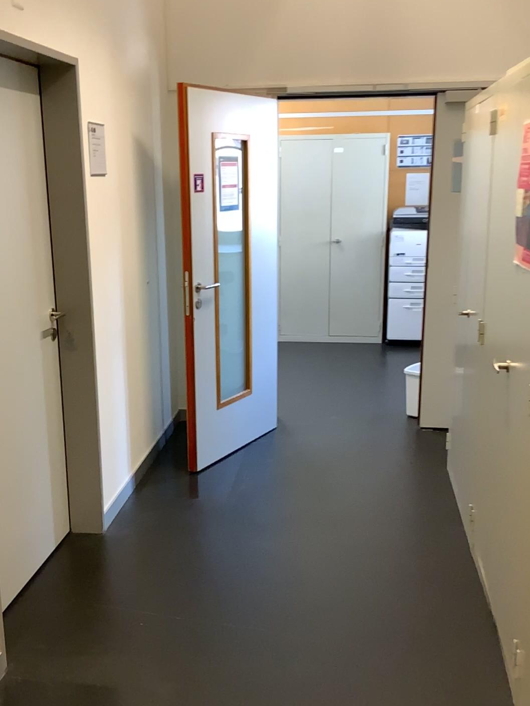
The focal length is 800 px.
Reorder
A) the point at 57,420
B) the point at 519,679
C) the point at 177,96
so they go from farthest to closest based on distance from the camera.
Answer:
the point at 177,96 > the point at 57,420 > the point at 519,679

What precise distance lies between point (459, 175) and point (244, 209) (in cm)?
123

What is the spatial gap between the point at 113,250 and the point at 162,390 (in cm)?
131

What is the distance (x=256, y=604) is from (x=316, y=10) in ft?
10.9

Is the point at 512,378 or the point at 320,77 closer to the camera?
the point at 512,378

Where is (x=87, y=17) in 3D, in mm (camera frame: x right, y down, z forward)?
(-733, -1383, 3295)

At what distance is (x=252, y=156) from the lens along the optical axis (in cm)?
457

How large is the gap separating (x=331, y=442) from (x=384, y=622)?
1961 mm

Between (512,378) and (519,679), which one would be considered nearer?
(519,679)

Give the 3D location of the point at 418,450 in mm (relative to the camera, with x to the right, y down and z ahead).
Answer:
(893, 566, 4680)

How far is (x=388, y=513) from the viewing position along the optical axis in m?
3.79

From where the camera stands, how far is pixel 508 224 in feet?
8.47

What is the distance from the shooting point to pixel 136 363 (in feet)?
15.0

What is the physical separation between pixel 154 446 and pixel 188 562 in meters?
1.49

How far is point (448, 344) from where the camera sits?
471 cm

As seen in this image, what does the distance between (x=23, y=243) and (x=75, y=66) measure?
0.74 metres

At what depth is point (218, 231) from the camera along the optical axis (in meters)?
4.29

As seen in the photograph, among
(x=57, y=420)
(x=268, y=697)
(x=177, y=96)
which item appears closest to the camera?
(x=268, y=697)

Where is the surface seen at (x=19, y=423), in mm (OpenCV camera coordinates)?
(-954, 275, 3084)

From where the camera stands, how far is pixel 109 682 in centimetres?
253

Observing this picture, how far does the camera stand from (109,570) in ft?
10.7

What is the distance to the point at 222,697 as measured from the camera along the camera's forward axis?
2.46 m
